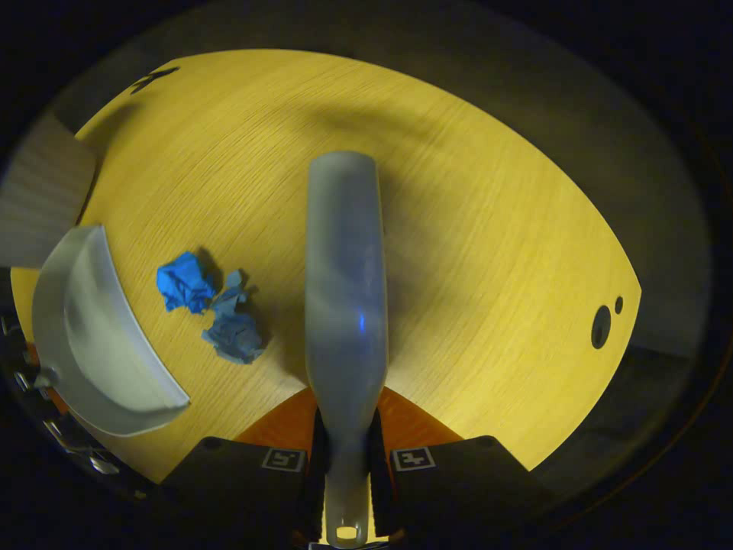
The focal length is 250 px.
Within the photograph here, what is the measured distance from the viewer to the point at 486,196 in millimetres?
152

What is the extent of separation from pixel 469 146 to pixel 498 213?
0.208ft

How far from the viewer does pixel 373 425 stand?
3.45 inches

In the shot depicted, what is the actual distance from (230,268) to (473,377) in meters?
0.19

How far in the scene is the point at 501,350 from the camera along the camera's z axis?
15.3cm

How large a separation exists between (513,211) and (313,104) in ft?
0.58

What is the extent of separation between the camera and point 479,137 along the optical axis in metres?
0.15

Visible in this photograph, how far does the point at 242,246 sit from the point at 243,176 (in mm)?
55

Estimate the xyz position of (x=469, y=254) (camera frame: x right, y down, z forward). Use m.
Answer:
(0.068, -0.015, 0.150)

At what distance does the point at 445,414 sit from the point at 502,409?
0.197 feet

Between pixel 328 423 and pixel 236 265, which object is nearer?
pixel 328 423

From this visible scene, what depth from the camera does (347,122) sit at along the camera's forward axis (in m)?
0.14

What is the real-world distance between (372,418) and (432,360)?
2.72 inches

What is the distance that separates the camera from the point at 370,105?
0.14 metres

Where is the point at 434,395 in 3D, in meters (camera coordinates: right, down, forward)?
(0.051, 0.095, 0.149)

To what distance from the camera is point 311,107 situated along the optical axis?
14.1 cm

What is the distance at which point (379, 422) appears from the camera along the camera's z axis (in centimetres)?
8.9

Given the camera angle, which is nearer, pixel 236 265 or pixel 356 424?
pixel 356 424

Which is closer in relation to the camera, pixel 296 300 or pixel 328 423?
pixel 328 423

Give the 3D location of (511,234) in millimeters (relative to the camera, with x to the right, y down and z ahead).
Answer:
(107, -33, 153)

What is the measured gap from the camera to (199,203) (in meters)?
0.13
